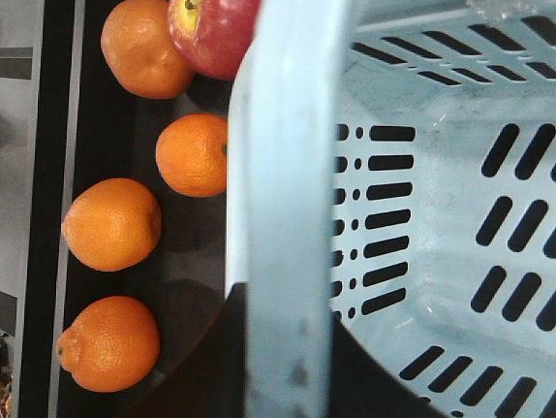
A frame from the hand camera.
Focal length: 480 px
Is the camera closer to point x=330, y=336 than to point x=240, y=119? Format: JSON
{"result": true}
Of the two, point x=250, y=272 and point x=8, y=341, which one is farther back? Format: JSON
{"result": "point x=8, y=341"}
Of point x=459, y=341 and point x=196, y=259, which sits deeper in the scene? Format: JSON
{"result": "point x=196, y=259"}
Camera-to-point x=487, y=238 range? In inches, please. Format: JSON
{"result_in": 11.0}
